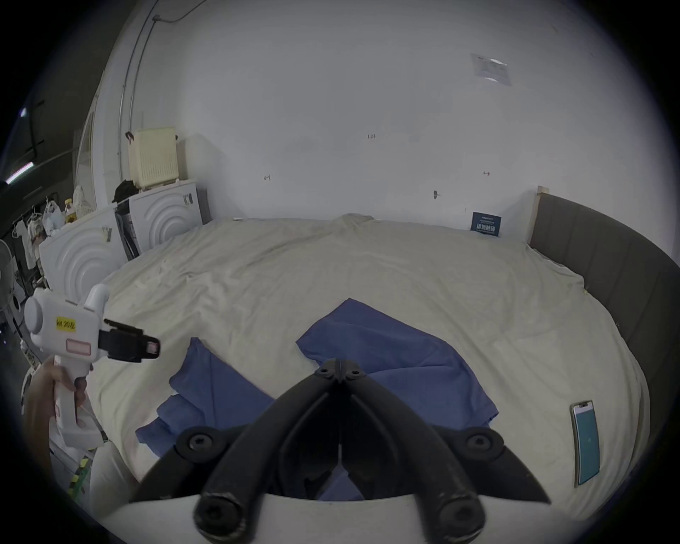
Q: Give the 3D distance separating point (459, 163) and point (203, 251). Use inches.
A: 48.6 inches.
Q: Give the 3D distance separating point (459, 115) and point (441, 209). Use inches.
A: 20.4 inches.
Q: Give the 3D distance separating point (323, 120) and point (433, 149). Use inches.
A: 23.3 inches.
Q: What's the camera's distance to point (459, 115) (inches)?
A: 26.6 inches.
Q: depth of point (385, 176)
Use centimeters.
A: 94.5 centimeters.
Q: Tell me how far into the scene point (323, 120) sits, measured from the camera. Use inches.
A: 34.6 inches.
